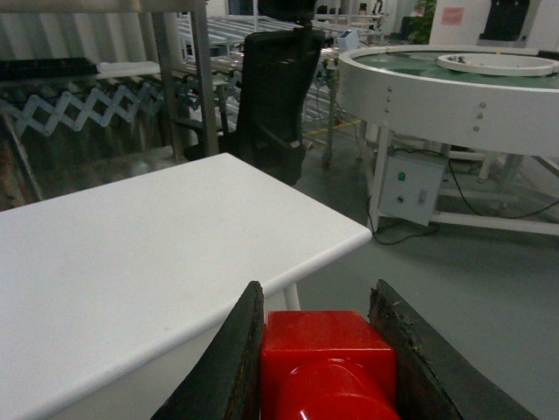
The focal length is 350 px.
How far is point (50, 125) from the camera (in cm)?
148.3
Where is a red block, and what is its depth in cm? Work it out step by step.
Location: (327, 360)
Endpoints: (260, 365), (396, 365)
Apparent span = 396 - 260 = 136 px
Actual span ~ 3.1 cm
Depth = focal length * actual span / apparent span = 350 * 3.1 / 136 = 8.0 cm
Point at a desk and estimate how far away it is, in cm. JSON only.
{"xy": [132, 263], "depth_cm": 54.2}
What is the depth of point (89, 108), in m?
1.55
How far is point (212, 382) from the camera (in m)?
0.07
